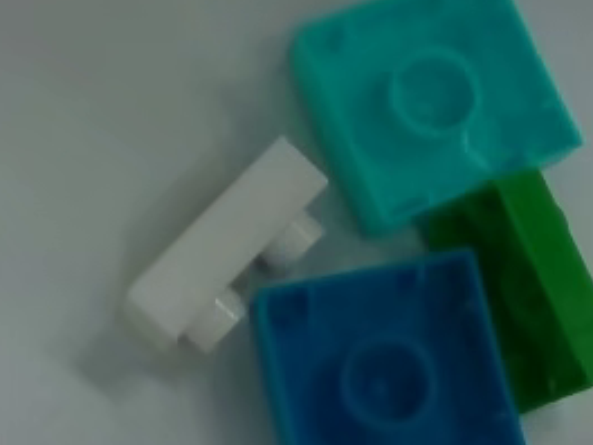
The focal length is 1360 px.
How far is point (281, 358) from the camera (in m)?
0.19
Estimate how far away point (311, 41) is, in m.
0.20
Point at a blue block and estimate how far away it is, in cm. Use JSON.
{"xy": [385, 385], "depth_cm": 19.0}
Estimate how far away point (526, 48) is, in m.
0.20
